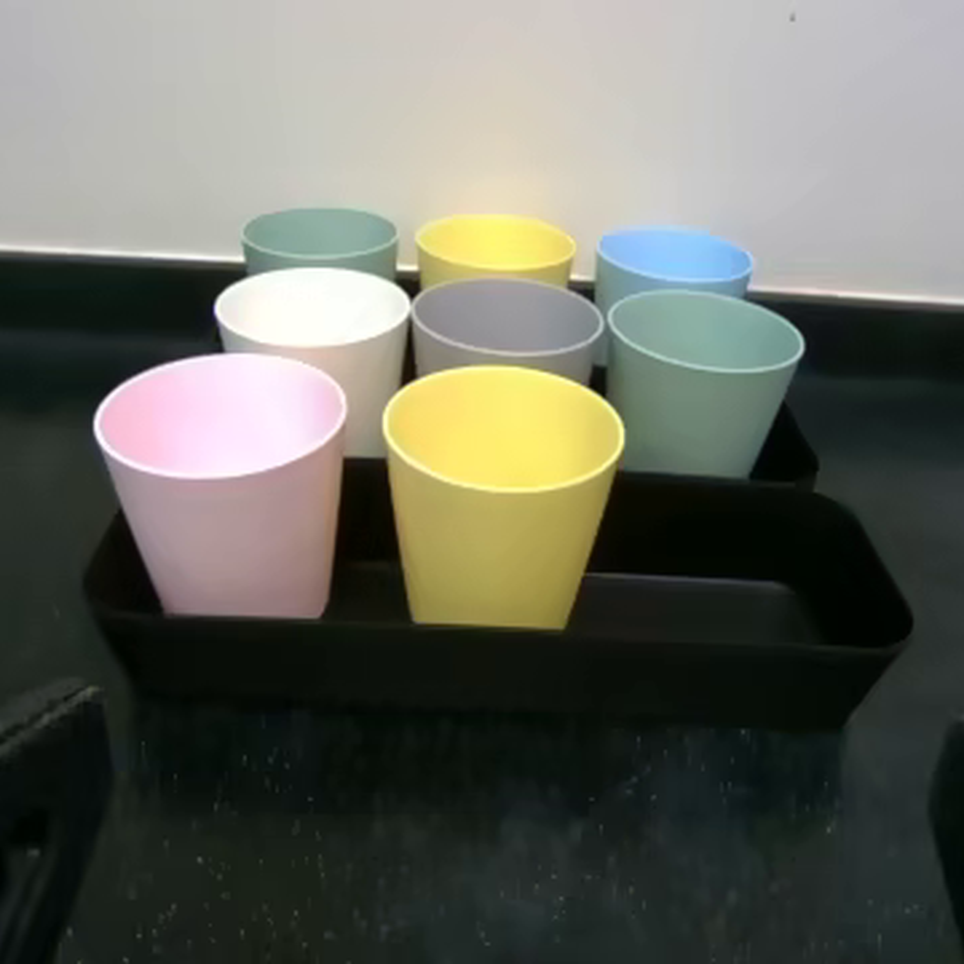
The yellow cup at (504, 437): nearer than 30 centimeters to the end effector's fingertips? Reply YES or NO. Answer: YES
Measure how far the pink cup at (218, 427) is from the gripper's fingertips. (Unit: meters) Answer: around 0.225 meters
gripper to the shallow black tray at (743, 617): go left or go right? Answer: right
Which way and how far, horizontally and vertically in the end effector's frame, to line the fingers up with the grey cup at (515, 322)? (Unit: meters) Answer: 0.003 meters left / 0.034 meters down
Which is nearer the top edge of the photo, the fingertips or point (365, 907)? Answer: the fingertips
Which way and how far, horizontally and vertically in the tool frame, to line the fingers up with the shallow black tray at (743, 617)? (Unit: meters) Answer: 0.089 meters right / 0.122 meters down
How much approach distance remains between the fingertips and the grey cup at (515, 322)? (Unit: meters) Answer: around 0.308 meters
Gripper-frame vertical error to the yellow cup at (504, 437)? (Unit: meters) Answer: 0.049 meters down
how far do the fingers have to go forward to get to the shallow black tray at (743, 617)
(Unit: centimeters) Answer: around 21.4 centimeters
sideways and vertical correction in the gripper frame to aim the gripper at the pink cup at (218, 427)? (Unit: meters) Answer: 0.101 meters left / 0.040 meters down
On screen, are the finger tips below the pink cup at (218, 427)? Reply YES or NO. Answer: YES
